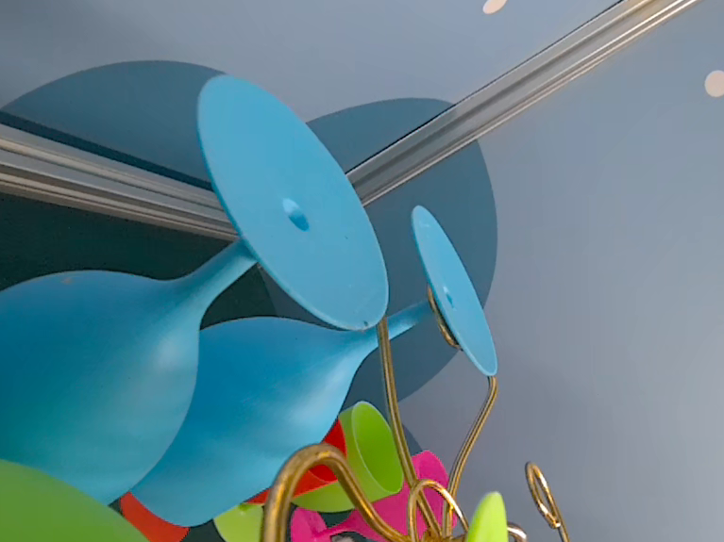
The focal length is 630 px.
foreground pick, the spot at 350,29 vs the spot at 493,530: the spot at 493,530
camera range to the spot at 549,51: 74.3 centimetres
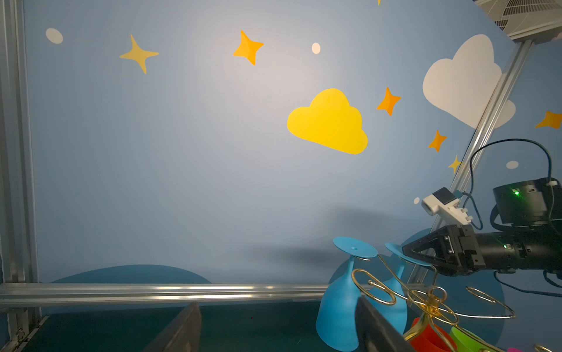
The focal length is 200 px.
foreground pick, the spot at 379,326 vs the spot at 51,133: the spot at 379,326
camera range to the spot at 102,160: 37.5 centimetres
